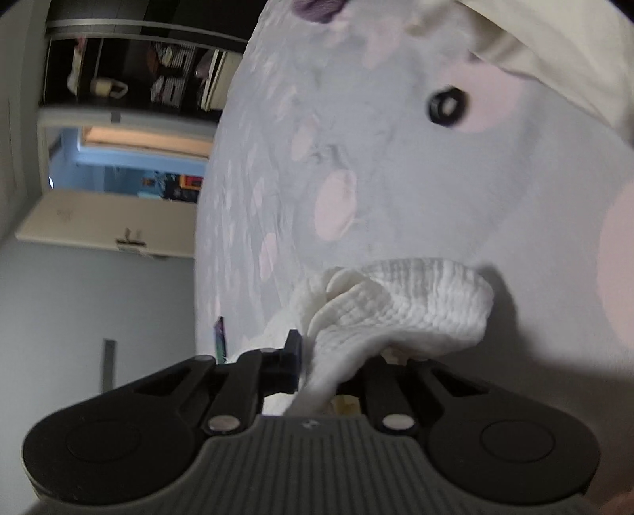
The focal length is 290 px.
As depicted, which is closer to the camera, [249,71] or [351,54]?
[351,54]

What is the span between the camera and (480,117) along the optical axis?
0.150 m

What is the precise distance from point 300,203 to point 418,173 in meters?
0.195

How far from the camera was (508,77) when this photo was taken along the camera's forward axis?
0.415ft

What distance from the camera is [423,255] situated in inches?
7.56

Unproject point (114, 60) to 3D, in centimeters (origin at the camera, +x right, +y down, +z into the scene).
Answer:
(-180.7, -184.8, 168.7)

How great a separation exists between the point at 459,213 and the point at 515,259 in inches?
1.92

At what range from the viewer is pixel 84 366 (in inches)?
55.83

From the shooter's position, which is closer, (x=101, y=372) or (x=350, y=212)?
(x=350, y=212)

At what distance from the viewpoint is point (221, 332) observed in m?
0.694

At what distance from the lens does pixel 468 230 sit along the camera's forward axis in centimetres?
16.1

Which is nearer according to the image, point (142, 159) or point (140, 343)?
point (140, 343)

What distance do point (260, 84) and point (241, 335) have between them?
2.120 feet

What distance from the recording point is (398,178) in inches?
8.61

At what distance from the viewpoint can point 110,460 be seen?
0.039 m

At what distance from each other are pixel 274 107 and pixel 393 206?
443mm

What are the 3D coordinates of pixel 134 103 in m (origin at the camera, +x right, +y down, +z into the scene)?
(-1.591, -1.426, 1.938)
